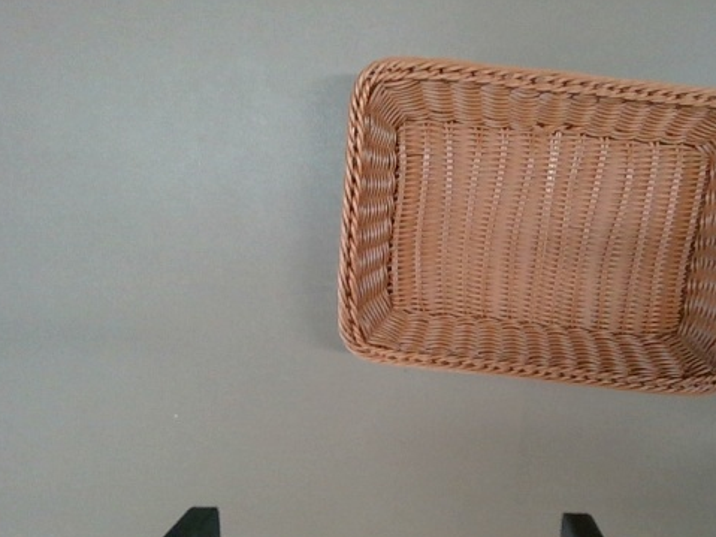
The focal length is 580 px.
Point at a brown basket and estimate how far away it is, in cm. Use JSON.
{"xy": [550, 225], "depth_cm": 52.6}
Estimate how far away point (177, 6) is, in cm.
49.4
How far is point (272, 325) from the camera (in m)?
0.554
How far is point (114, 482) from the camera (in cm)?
59.5
